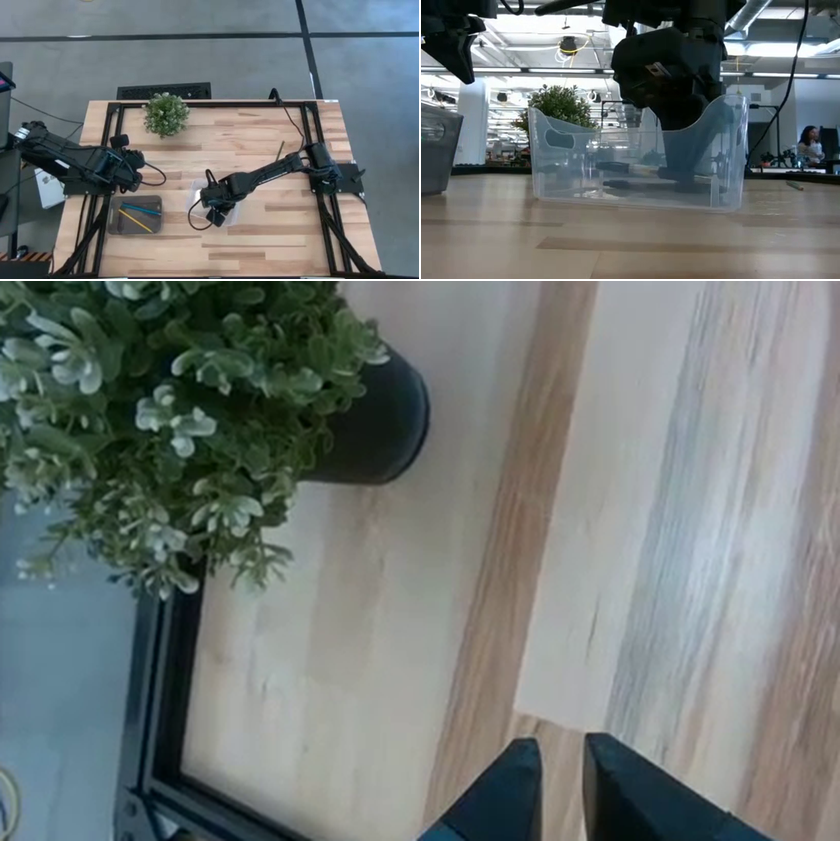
**In the image, to point at the potted plant seen at [144, 399], up or down for the end effector? Answer in a sentence.**
For the fingers to point right at the potted plant seen at [144, 399], the wrist-cam view says move up.

**How far is the potted plant seen at [144, 399] in front of your fingers, counting only the gripper's forward direction? Answer in a sentence.**
Depth-wise, along the approach, the potted plant seen at [144, 399] lies in front of the fingers by 8.4 cm.

